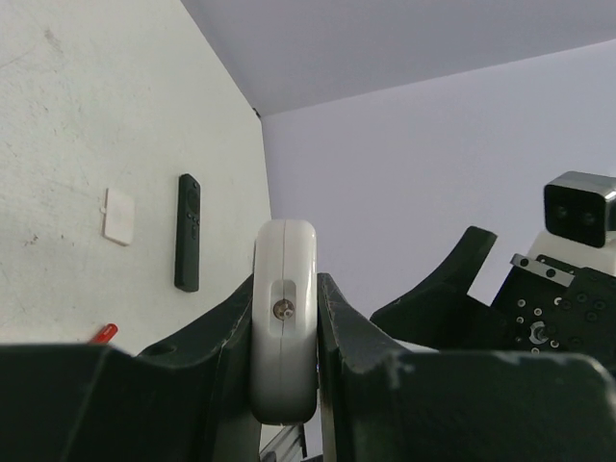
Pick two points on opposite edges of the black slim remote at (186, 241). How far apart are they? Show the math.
Physical span ≈ 15.3 cm
Opposite edges: (186, 292), (188, 174)
Span in the image = √((188 − 186)² + (292 − 174)²) = 118 px
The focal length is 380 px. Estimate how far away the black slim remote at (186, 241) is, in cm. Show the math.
Depth = focal length × physical span ÷ span in the image = 380 × 15.3 ÷ 118 = 49.3 cm
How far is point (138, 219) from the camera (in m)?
0.39
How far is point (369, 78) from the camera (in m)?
0.89
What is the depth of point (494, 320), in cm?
26.4
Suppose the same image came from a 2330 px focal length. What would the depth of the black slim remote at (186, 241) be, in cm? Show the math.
Depth = focal length × physical span ÷ span in the image = 2330 × 15.3 ÷ 118 = 302.1 cm
